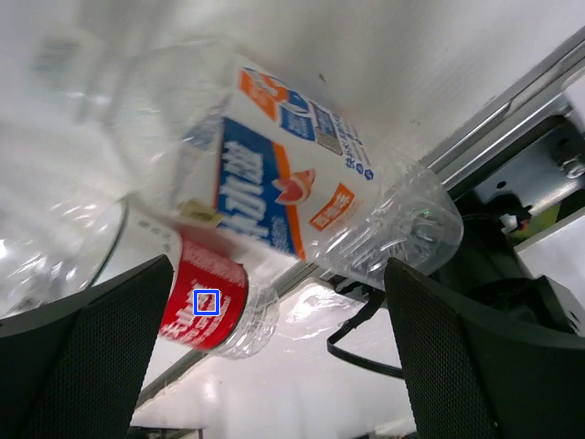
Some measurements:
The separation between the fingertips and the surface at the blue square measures 3.3 inches.
